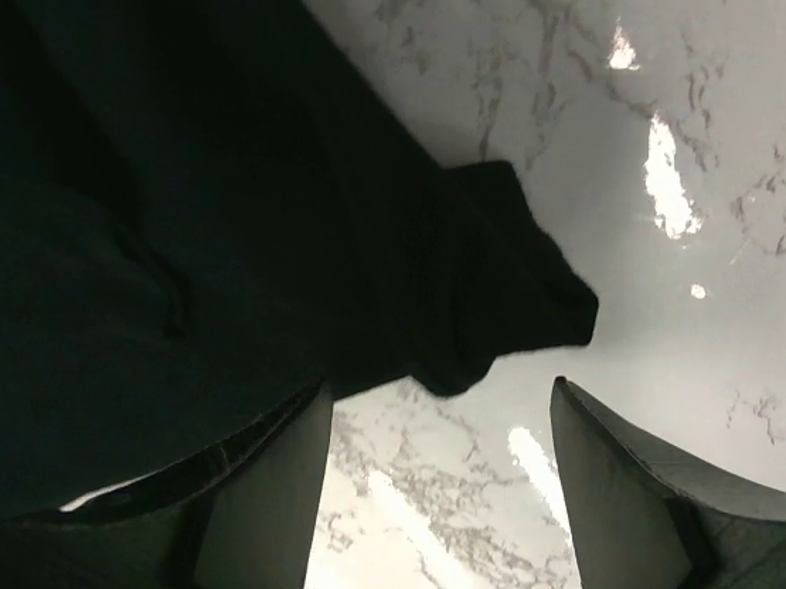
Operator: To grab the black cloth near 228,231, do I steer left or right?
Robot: Left, judging by the image.
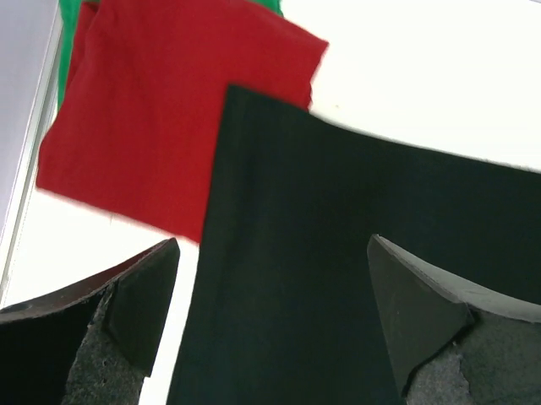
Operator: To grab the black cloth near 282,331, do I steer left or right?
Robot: Right, judging by the image.
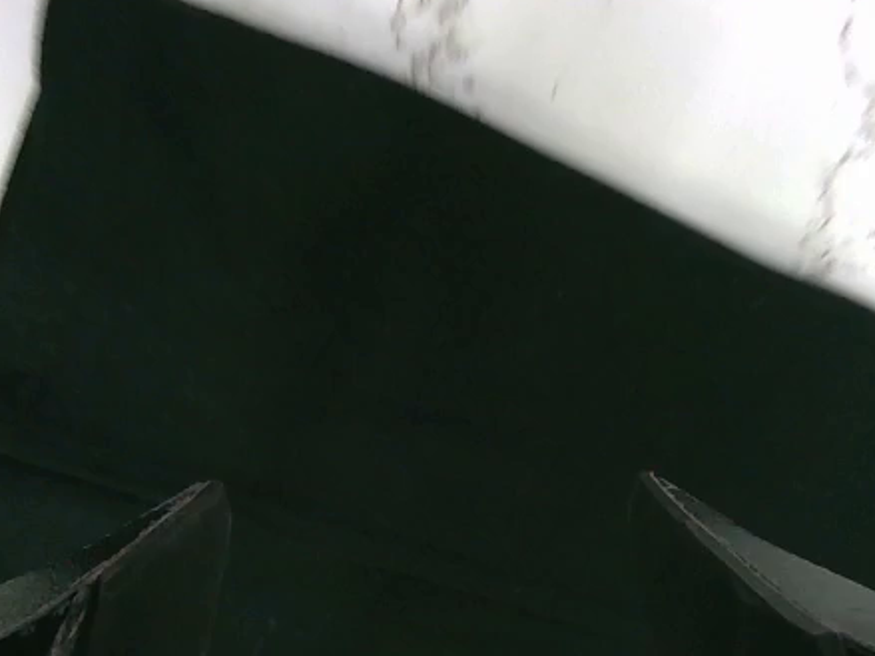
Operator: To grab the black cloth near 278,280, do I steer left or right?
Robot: Left, judging by the image.
